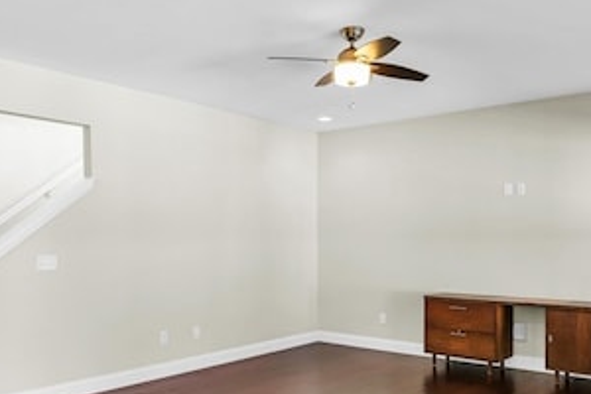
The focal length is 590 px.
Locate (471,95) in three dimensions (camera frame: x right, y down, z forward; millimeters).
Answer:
(1692, -958, 5673)

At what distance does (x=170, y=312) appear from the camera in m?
5.69

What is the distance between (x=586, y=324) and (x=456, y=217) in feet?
5.95

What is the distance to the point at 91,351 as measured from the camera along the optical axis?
16.5ft

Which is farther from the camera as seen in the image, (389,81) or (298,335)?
(298,335)

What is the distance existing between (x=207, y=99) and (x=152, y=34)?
1818 mm

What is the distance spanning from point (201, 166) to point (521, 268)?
3.41 m

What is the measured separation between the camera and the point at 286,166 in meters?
7.14

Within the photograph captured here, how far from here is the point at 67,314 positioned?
193 inches

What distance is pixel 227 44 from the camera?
4238mm

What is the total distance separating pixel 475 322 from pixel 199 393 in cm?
269

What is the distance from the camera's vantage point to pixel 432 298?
5.90 metres

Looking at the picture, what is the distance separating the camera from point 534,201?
579 centimetres

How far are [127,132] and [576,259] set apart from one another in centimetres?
436

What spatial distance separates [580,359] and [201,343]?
11.7 feet

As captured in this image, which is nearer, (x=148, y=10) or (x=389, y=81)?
(x=148, y=10)

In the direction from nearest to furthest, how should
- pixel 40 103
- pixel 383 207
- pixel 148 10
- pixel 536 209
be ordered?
pixel 148 10
pixel 40 103
pixel 536 209
pixel 383 207

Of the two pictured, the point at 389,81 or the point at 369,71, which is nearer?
the point at 369,71

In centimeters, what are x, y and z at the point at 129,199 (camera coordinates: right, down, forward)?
(-151, 4, 542)

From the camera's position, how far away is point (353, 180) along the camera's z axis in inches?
285

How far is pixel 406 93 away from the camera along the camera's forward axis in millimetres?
5572

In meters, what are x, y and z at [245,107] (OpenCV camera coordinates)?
(-0.51, -0.92, 6.22)

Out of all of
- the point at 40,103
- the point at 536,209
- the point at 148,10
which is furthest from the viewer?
the point at 536,209
